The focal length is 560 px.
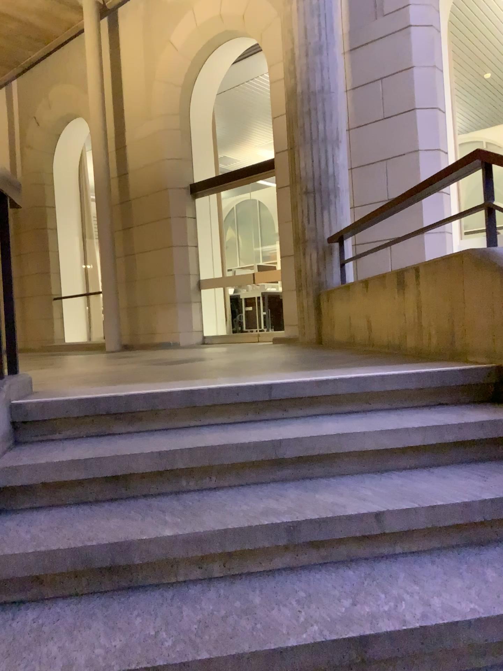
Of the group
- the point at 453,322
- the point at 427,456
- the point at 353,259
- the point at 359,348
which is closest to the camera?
the point at 427,456

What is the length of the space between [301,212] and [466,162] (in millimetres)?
2257

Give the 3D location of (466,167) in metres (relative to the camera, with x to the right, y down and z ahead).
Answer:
(1.08, -0.80, 2.80)

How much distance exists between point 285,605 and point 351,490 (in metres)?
0.46

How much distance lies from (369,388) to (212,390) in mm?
645

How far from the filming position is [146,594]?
4.78 ft

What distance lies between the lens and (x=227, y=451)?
6.10 feet

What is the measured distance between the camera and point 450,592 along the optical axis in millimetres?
1386

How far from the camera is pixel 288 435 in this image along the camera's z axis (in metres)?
1.90

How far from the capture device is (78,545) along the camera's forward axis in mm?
1472

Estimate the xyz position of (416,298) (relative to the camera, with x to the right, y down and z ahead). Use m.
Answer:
(0.91, -0.16, 3.07)

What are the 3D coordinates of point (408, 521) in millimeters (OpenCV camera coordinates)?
(457, 559, 1614)

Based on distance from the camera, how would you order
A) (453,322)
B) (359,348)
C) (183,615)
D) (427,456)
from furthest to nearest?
(359,348)
(453,322)
(427,456)
(183,615)

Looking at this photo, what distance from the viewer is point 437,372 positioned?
2299mm

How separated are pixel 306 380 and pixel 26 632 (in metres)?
1.30

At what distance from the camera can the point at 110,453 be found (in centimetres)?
183

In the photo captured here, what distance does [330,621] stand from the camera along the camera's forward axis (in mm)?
1279

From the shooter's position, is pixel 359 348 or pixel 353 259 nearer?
pixel 359 348

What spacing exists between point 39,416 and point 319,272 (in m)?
3.26

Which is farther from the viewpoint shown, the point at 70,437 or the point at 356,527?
the point at 70,437

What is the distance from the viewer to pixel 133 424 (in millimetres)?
2082

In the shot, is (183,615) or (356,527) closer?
(183,615)

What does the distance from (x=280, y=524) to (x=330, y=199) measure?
3.84 metres
